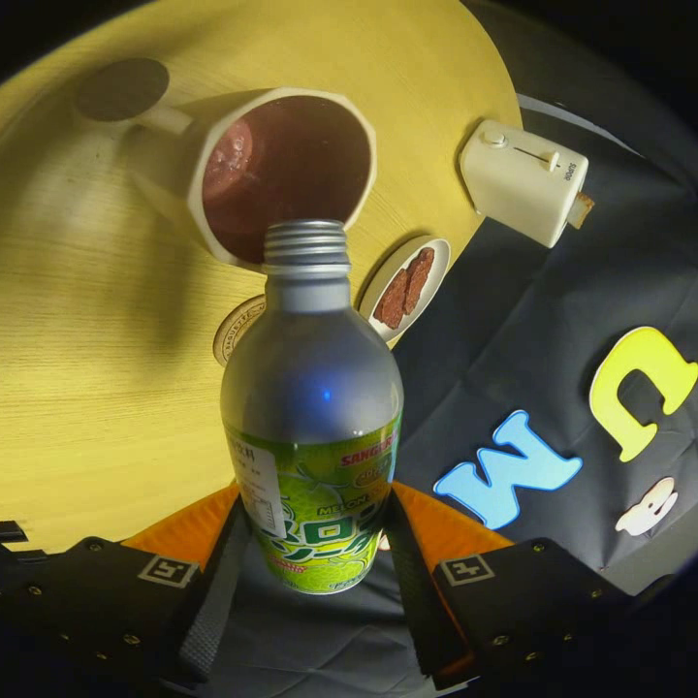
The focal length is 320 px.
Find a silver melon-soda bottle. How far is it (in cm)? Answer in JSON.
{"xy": [311, 396], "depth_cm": 8.4}
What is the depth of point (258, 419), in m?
0.087
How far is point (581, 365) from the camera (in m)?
0.542
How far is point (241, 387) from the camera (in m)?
0.091
